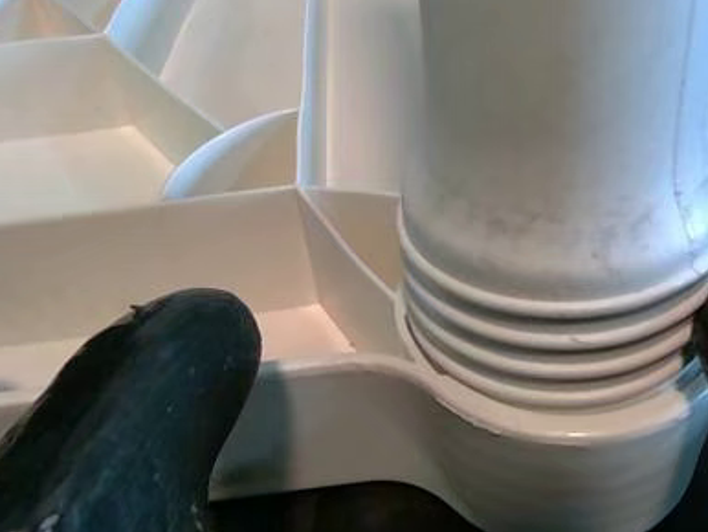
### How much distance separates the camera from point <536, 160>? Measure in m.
0.08 m

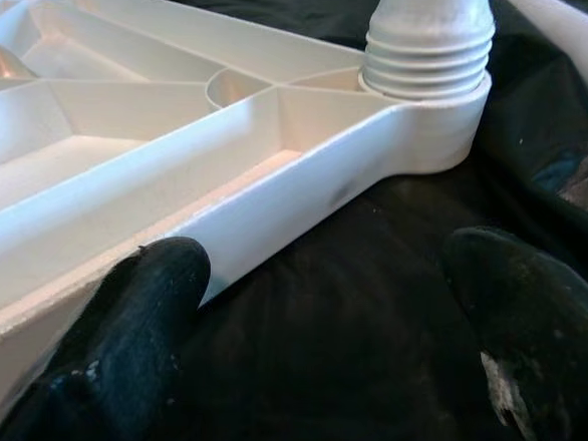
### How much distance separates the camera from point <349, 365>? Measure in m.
0.11 m

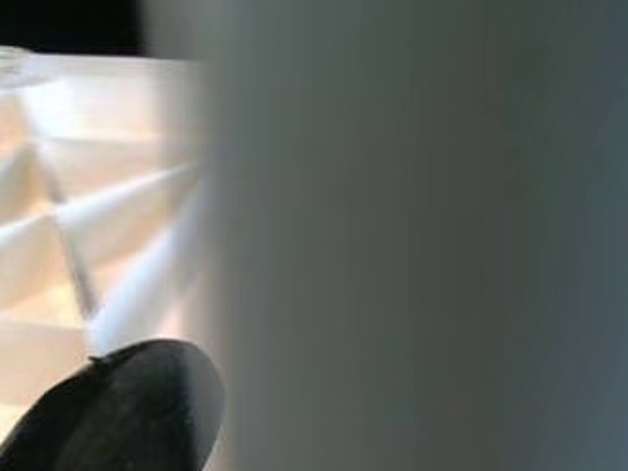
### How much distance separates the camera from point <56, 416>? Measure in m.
0.07 m

